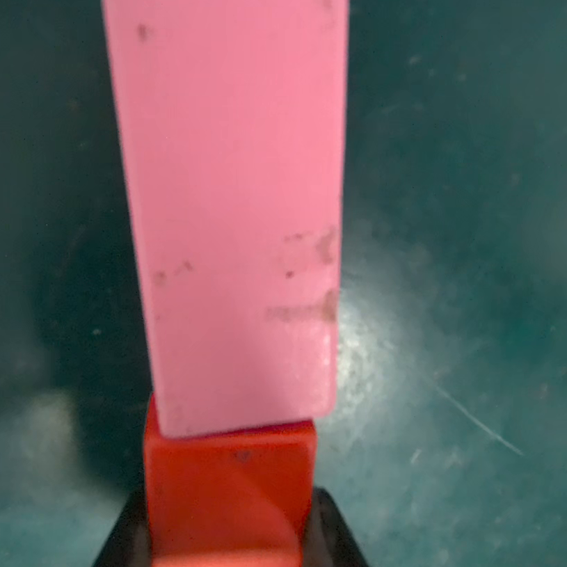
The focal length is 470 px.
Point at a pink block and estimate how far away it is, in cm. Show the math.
Location: (235, 325)
Edge pixels: (130, 209), (341, 196)
Size in the image = √((341 − 130)² + (209 − 196)²) = 211 px
Physical size ≈ 2.7 cm
Depth = focal length × physical size ÷ size in the image = 470 × 2.7 ÷ 211 = 6.0 cm
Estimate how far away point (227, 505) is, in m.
0.08
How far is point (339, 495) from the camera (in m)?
0.10
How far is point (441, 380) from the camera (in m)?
0.09
